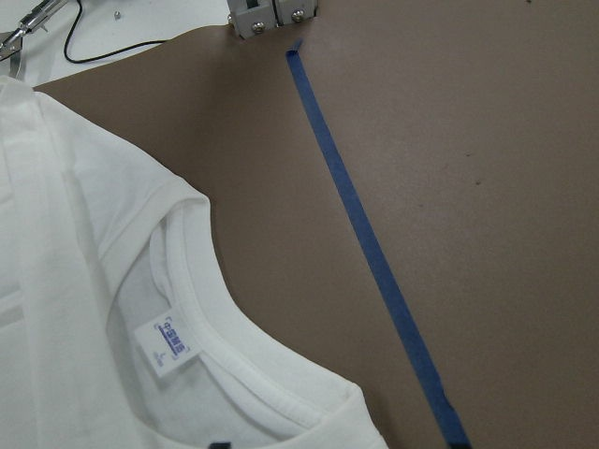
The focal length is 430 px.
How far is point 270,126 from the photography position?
0.990 ft

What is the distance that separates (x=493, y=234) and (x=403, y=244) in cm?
4.9

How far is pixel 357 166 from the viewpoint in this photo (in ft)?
0.900

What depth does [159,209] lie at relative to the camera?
0.276 m

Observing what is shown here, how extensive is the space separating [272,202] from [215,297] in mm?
68

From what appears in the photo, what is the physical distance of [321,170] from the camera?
0.277 meters

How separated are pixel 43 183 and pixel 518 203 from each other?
310 mm

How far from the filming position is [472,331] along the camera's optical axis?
214 mm

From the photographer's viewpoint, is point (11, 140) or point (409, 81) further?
point (11, 140)

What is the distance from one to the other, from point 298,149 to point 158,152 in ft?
0.326

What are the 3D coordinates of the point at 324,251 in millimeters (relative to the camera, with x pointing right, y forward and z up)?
(14, 248, -16)

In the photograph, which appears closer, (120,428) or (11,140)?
(120,428)

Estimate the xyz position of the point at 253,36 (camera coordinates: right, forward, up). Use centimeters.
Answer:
(-3.8, 35.0, 15.1)

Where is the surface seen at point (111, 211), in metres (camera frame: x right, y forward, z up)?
(-0.123, 0.281, 0.007)

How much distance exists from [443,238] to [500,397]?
0.085 metres

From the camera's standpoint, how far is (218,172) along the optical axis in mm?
288

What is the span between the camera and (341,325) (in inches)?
8.86

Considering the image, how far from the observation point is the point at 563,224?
23.6 centimetres

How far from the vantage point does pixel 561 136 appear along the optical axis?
0.871 ft

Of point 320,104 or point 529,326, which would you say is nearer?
point 529,326

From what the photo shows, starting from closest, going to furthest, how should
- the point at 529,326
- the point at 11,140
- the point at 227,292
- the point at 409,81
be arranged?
the point at 529,326
the point at 227,292
the point at 409,81
the point at 11,140

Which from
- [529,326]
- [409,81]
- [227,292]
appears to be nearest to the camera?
[529,326]

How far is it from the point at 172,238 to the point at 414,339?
15.1cm
